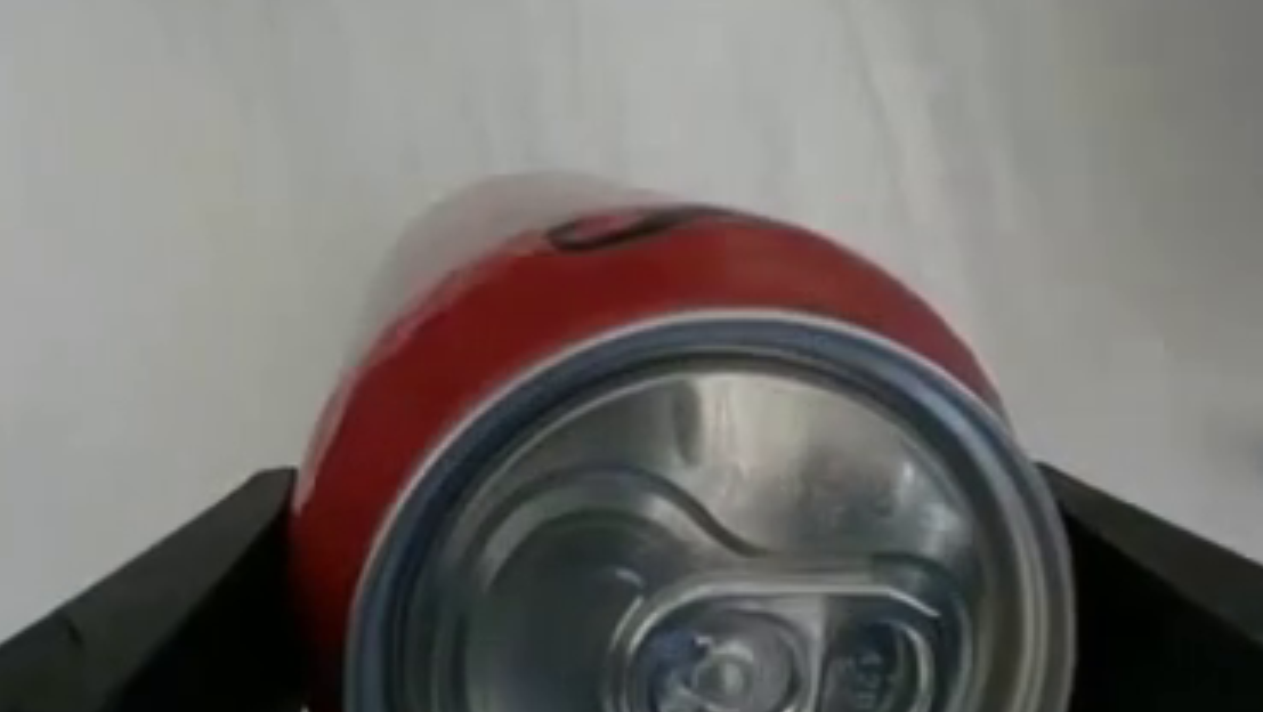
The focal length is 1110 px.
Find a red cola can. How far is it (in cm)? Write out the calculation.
Location: (686, 569)
Edges: (296, 573), (1066, 573)
Span in the image = 1066 − 296 = 770 px
True span ≈ 5.7 cm
Depth = focal length × true span / span in the image = 1110 × 5.7 / 770 = 8.2 cm
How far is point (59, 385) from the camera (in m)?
0.312
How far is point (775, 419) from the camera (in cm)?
7.8
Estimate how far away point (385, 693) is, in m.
0.079
